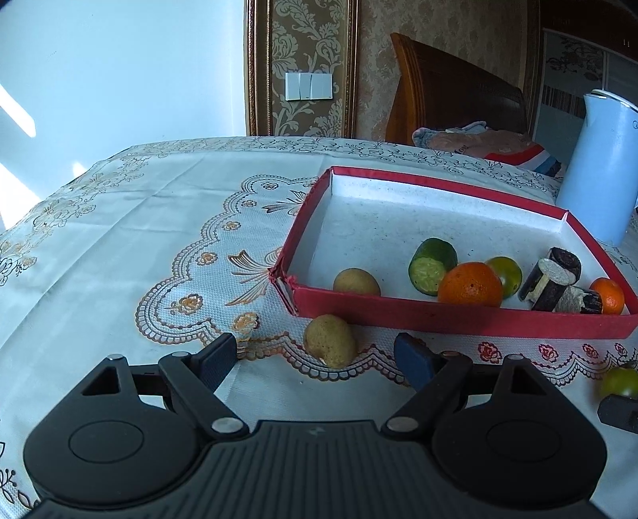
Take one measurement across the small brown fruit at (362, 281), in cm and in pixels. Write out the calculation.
Real size ≈ 2.7 cm
Edge pixels: (335, 278), (378, 283)
Size in the image = sqrt((378 - 335)^2 + (283 - 278)^2) = 43 px
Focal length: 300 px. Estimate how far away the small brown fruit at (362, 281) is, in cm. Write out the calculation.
Depth = focal length * real size / size in the image = 300 * 2.7 / 43 = 18.8 cm
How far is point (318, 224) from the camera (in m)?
0.27
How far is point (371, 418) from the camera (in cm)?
13.5
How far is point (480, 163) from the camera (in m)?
0.53
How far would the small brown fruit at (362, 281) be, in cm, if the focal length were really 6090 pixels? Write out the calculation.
Depth = focal length * real size / size in the image = 6090 * 2.7 / 43 = 382.4 cm
